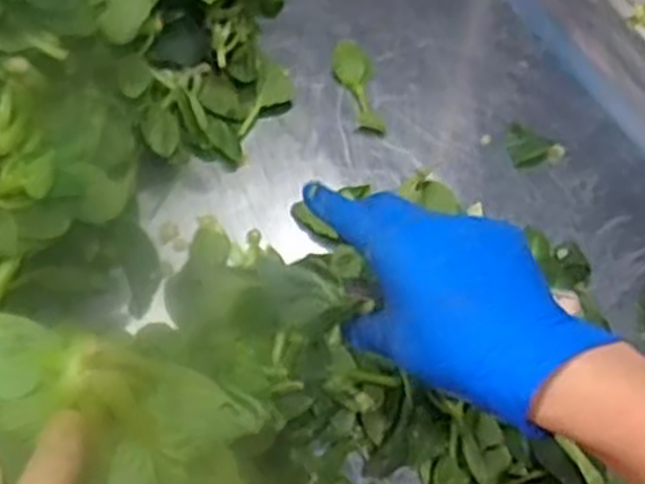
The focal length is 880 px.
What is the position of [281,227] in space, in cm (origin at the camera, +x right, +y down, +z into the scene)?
(-3.1, -1.1, 65.5)

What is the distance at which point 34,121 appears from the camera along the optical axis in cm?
54.1

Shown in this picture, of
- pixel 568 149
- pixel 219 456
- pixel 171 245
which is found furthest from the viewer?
pixel 568 149

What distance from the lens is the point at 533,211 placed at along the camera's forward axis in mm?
679

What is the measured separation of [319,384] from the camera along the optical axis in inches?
22.46

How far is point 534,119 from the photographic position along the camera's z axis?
71.2 cm

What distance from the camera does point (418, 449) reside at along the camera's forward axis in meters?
0.599

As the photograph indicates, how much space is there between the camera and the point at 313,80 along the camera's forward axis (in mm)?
718

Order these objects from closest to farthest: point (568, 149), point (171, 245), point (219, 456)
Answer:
point (219, 456)
point (171, 245)
point (568, 149)

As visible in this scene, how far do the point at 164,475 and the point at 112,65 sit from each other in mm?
292

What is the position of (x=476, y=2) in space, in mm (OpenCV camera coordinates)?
(134, -210, 769)

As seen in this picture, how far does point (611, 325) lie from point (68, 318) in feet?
1.269

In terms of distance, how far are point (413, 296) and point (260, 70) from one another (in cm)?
32.8

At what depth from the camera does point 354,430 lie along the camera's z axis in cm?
59.4

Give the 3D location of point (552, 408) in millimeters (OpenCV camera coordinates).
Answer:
(99, 72, 387)

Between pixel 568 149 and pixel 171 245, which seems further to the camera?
pixel 568 149

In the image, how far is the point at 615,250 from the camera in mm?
665

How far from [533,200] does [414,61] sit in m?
0.153

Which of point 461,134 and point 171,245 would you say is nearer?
point 171,245

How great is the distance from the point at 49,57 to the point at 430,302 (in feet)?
0.941

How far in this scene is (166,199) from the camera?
662 millimetres

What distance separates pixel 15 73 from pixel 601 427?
38.5 cm
